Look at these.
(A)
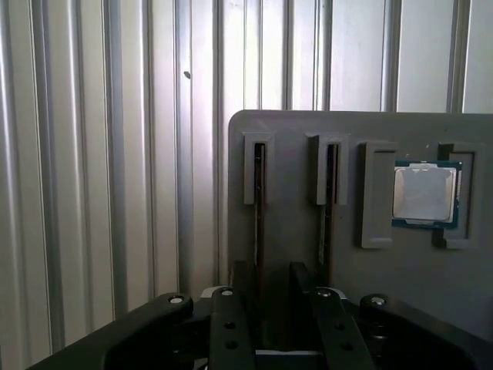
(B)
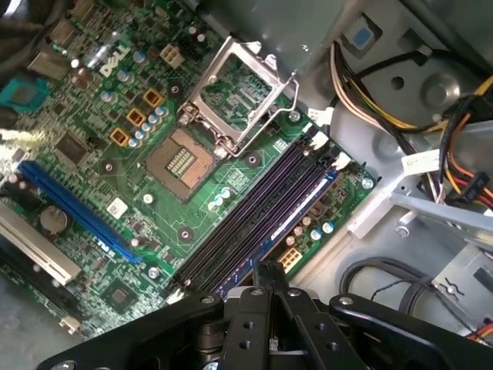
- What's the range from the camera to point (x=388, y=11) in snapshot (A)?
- 0.170 metres
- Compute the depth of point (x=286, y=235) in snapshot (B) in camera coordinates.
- 0.215 metres
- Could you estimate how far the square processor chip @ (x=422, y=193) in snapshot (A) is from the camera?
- 0.164 metres
